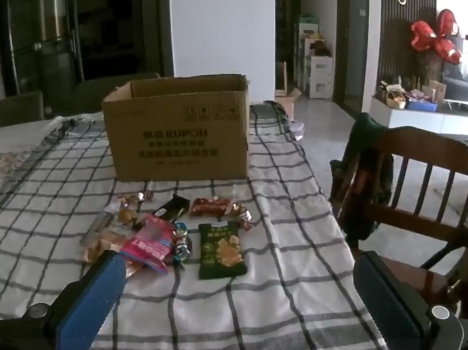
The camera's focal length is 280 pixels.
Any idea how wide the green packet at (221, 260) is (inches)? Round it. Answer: 2 in.
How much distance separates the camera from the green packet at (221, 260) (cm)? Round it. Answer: 30 cm.
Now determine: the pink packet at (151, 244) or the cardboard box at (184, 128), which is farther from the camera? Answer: The cardboard box.
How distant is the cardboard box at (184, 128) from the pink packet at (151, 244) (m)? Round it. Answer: 0.19 m.
